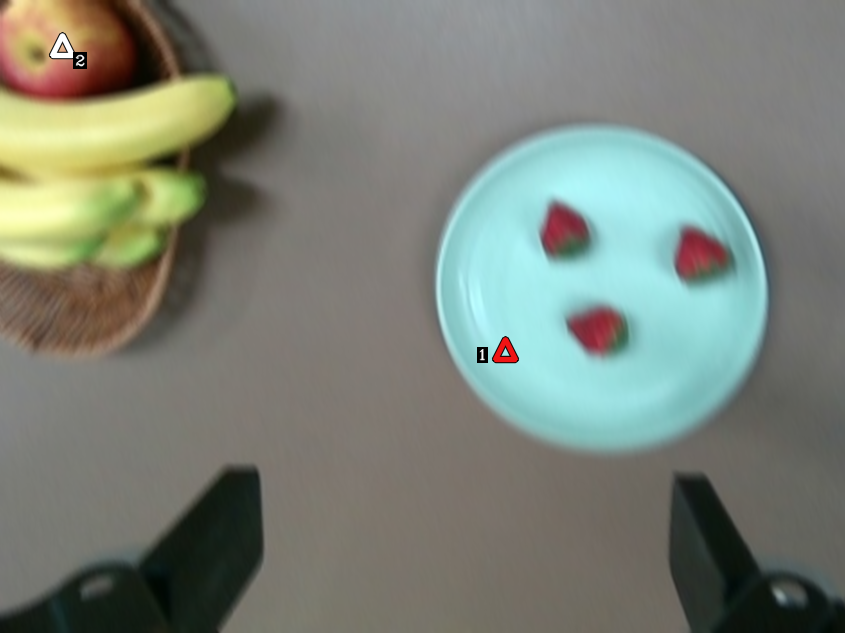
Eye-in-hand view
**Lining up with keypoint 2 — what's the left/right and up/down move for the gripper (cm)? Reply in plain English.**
To aim the arm at keypoint 2, jog it 25.7 cm left and 16.2 cm up.

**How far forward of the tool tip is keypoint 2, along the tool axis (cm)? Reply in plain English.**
Looking down the gripper's axis, the fingertips are behind keypoint 2 by 26.1 cm.

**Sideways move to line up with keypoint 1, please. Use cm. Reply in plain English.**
The lateral offset of keypoint 1 from the gripper fingertips is 0.7 cm right.

